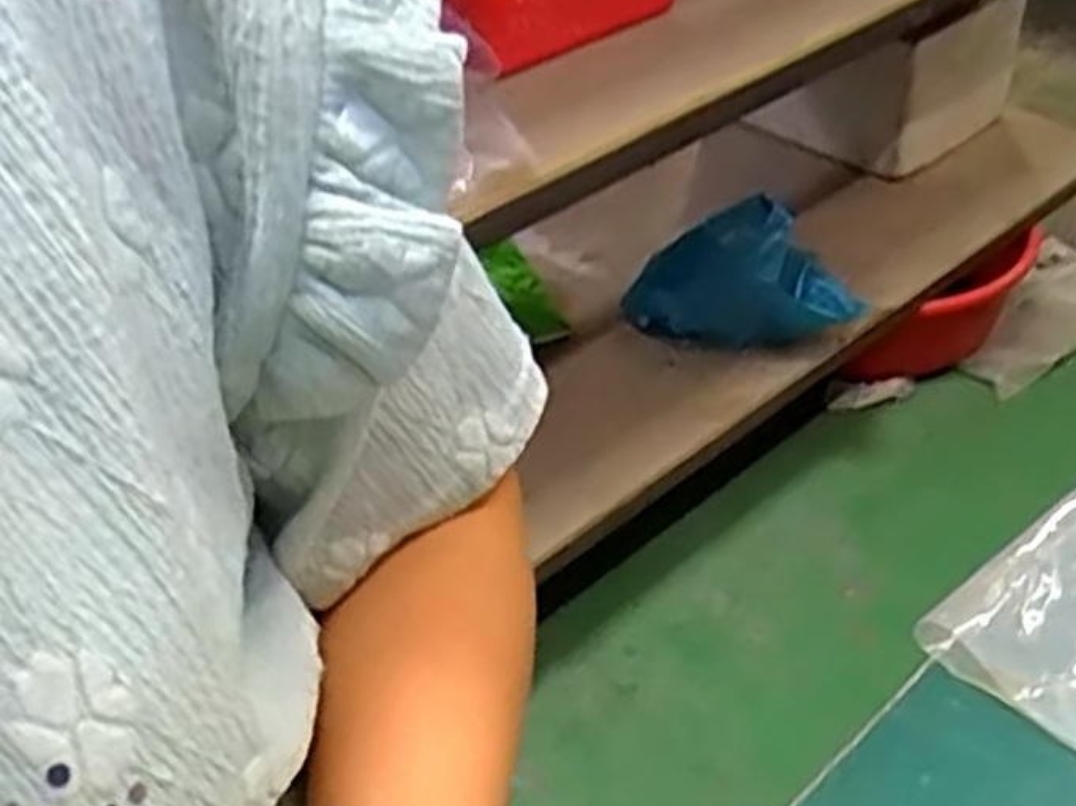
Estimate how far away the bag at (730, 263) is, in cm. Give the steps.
Edge pixels: (621, 306), (867, 307)
Real size ≈ 28.2 cm
Apparent size = sqrt((867 - 621)^2 + (307 - 306)^2) = 246 px
Focal length ≈ 1130 px
Depth = focal length * real size / apparent size = 1130 * 28.2 / 246 = 129.5 cm
